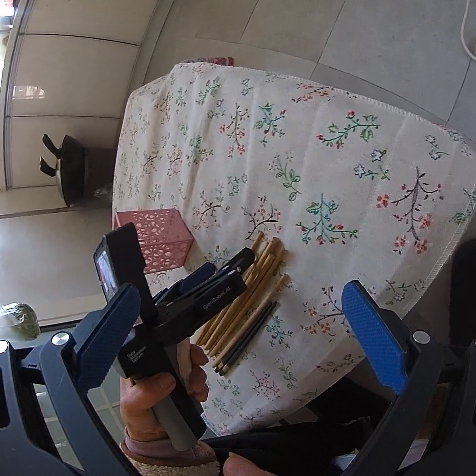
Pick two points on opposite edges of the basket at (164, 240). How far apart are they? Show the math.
Actual size ≈ 10.4 cm
Edge pixels: (140, 210), (179, 267)
Apparent size = √((179 - 140)² + (267 - 210)²) = 69 px
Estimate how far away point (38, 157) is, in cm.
94.8
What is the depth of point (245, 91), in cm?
25.2
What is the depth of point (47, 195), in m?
1.04
